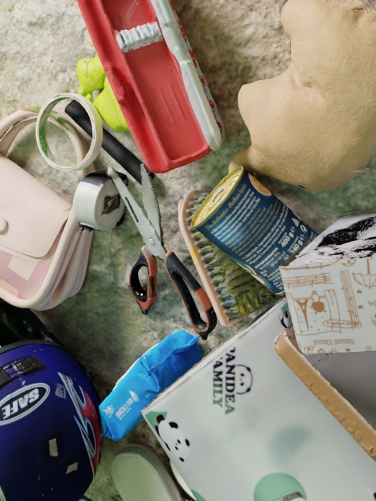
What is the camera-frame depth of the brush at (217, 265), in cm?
68.3
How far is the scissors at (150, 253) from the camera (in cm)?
71.3
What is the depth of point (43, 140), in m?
0.704
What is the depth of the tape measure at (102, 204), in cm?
72.9
